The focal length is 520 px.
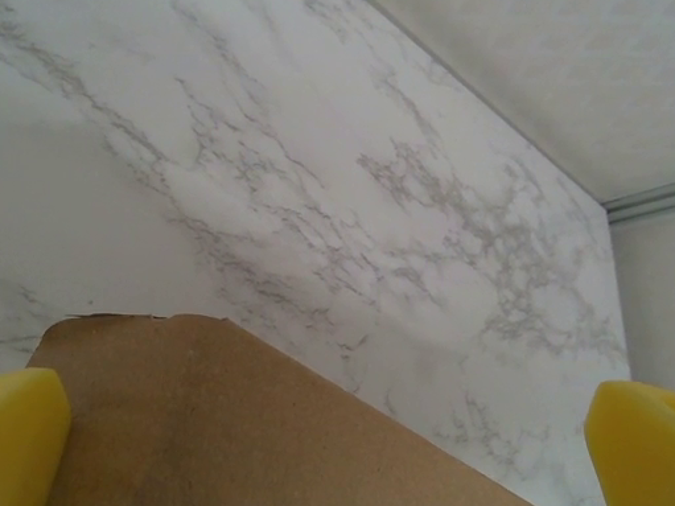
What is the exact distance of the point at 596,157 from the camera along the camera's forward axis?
74.5 cm

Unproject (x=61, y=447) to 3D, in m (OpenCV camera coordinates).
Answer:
(-0.051, 0.036, 0.094)

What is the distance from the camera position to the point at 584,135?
695mm

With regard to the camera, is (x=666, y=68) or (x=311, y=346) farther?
(x=666, y=68)

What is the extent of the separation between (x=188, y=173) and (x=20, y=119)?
8.7 cm

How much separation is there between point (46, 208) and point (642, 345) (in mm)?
817

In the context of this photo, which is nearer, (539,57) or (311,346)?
(311,346)

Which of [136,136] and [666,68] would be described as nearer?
[136,136]

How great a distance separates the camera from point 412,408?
0.384 meters

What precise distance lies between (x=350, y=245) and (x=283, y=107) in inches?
4.26

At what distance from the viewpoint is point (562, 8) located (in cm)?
50.2

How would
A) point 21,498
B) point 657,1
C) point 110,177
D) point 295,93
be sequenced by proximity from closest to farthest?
point 21,498, point 110,177, point 295,93, point 657,1

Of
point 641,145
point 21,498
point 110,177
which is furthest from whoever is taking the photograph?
point 641,145

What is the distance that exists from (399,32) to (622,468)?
1.571 ft

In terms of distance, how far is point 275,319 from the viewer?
313 millimetres

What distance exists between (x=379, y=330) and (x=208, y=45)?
226 millimetres

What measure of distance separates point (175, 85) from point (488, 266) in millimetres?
341

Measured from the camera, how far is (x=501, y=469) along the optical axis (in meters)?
0.449

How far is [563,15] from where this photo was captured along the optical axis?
0.509 m

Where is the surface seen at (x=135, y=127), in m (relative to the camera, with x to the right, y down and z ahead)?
(-0.109, -0.068, 0.274)

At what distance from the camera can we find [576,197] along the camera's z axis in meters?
0.738

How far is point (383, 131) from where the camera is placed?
43.8 cm

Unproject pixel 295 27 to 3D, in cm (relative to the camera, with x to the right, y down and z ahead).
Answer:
(-3.2, -17.1, 38.7)
